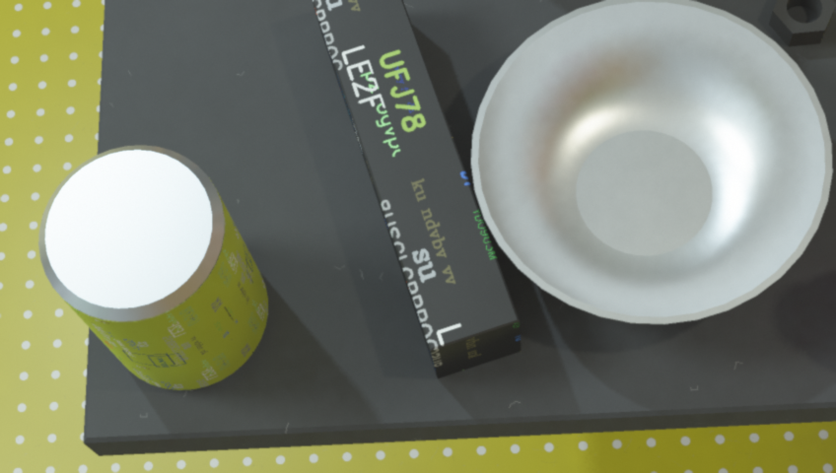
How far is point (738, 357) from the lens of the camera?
677mm

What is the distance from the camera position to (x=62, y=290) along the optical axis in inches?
23.50

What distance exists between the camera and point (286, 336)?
2.287 feet

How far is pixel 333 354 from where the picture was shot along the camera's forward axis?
2.271 ft

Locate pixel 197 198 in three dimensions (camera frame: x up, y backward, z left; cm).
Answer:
(1.5, -60.4, 8.6)

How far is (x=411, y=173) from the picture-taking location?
671mm

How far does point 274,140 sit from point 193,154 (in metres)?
0.039

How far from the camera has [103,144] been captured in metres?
0.739

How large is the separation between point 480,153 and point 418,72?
49 millimetres

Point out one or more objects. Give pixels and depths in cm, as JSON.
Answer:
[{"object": "box", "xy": [420, 184], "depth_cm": 66.9}]

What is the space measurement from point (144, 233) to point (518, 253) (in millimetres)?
162

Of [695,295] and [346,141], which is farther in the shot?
[346,141]

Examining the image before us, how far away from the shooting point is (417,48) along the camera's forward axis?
69.2 centimetres

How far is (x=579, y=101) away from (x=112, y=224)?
230 millimetres

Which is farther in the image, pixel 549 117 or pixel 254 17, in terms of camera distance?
pixel 254 17

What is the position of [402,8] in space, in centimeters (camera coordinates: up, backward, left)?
(10.3, -70.0, 0.7)

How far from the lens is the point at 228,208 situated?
72.2cm

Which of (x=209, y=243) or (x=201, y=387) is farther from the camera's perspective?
(x=201, y=387)
